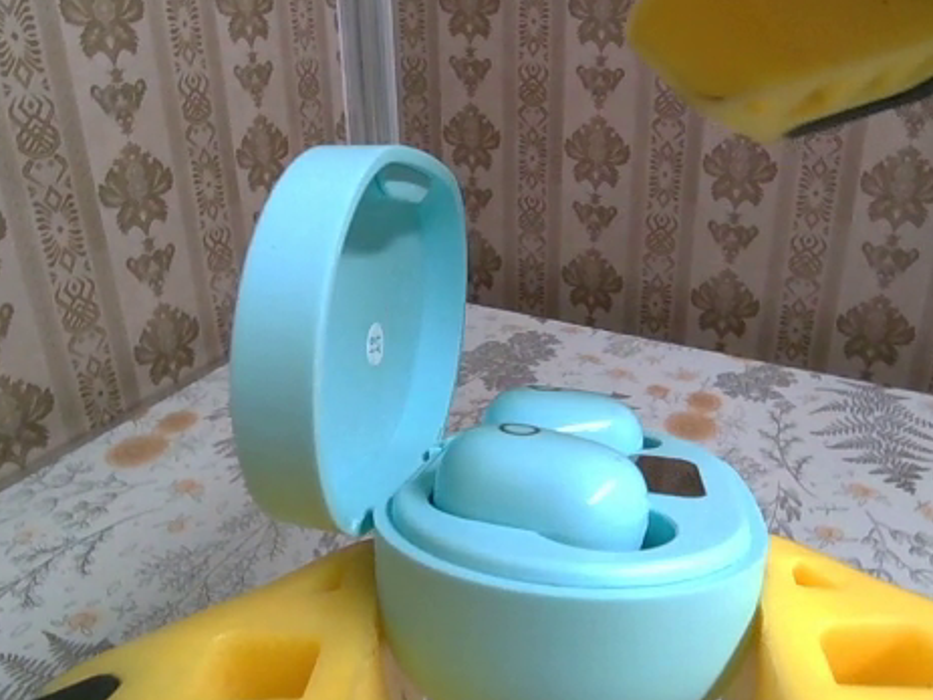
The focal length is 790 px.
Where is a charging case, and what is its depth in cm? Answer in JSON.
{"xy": [543, 642], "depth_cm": 6.2}
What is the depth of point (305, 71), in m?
0.78
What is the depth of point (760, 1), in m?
0.10
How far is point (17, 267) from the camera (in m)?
0.54
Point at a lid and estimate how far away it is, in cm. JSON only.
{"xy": [351, 295], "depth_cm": 8.6}
